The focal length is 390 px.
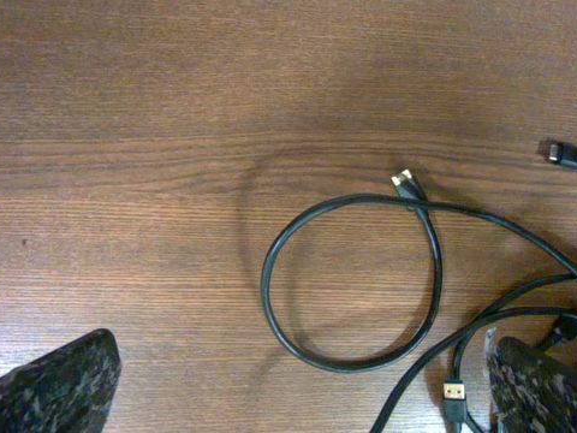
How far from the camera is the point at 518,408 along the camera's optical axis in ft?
0.273

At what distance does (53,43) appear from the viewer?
26.5 centimetres

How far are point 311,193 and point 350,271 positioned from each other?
0.193 ft

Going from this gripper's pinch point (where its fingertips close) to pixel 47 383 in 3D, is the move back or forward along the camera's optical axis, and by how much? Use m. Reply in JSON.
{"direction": "back", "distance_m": 0.024}

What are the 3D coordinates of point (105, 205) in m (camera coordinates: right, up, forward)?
(-0.119, 0.007, 0.262)

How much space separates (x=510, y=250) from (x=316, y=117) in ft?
0.540

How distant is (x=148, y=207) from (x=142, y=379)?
112 mm

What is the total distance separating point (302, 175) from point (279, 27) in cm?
10.3

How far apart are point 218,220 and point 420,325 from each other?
0.155m

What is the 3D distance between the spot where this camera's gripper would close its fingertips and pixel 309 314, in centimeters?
17.0

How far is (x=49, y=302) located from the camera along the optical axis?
26.0cm

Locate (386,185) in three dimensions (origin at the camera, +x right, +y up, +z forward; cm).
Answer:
(6.8, 2.1, 26.5)

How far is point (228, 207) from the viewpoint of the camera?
26.3 cm

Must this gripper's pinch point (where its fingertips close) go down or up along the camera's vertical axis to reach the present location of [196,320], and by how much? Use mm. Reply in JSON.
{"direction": "down", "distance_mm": 35}

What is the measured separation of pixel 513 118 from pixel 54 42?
0.317 m

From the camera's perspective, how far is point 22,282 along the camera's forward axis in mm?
260

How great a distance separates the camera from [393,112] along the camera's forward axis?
266mm

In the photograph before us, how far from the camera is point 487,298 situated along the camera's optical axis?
263mm

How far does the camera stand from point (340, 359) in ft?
0.858

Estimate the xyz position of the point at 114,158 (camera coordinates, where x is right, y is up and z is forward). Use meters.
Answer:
(-0.113, 0.038, 0.263)

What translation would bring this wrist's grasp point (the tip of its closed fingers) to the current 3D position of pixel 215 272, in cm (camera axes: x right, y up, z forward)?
(-5.3, -0.3, 16.7)

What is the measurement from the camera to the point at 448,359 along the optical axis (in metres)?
0.262
